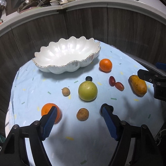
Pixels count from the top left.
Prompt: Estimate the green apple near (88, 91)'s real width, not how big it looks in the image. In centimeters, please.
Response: 4.6 centimeters

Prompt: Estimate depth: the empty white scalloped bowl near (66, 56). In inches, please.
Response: 13.8 inches

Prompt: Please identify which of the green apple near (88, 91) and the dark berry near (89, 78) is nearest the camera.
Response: the green apple

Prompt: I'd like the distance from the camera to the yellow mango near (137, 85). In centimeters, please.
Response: 16.9 centimeters

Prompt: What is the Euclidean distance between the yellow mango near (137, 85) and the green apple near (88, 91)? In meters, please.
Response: 0.139 meters

